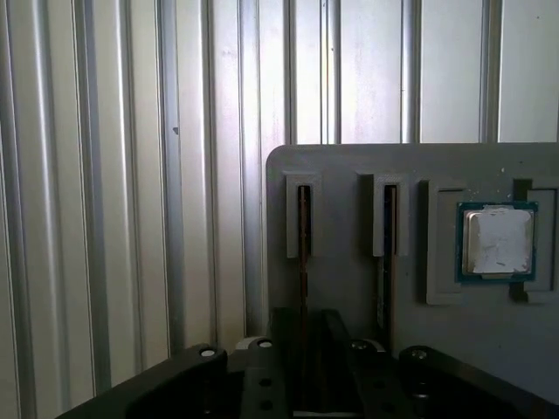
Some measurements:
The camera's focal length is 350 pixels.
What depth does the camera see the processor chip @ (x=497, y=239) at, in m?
approx. 0.153m

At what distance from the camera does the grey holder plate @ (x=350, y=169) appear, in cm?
approx. 16.1cm

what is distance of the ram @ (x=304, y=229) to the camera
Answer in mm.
approx. 147mm

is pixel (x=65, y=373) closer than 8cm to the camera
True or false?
false

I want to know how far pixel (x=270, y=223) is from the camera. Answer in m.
approx. 0.165m

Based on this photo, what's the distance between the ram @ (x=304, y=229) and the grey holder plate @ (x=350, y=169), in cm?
approx. 3.8cm

